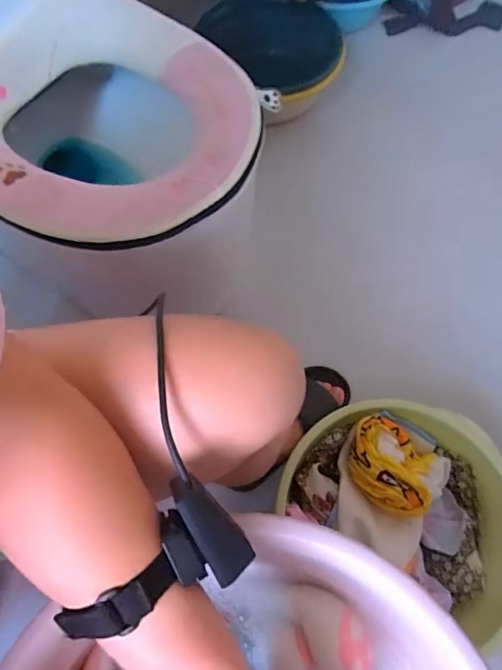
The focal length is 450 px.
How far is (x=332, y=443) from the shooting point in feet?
2.280

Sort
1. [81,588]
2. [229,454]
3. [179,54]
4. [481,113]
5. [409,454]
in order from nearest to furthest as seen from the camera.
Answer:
[81,588] → [229,454] → [179,54] → [409,454] → [481,113]

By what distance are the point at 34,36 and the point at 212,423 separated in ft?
2.199

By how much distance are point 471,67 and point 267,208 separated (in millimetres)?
690

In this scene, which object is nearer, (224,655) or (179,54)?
(224,655)

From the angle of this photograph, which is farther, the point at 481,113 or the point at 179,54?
the point at 481,113

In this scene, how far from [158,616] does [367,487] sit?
1.465 feet

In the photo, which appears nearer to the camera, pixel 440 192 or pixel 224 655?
pixel 224 655

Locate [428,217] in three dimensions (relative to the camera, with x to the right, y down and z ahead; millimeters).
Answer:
(518, -342, 1310)

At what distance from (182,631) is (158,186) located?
42.3cm

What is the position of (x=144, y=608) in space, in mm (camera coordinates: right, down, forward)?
(-62, 159, 261)

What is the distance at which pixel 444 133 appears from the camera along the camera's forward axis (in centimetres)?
128.9

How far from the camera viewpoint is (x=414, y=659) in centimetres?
38.2

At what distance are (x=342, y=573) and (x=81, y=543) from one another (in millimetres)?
218

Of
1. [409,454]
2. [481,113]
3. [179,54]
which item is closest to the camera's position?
[179,54]

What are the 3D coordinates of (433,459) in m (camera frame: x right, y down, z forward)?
(0.280, 0.190, 0.687)

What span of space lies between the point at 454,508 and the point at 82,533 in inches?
24.58

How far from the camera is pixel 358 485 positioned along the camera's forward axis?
25.95 inches

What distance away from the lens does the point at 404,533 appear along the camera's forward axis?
0.635 metres

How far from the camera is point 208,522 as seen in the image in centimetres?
28.5

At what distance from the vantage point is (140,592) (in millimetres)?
260

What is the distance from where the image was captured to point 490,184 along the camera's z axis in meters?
1.253

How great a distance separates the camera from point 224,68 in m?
0.541
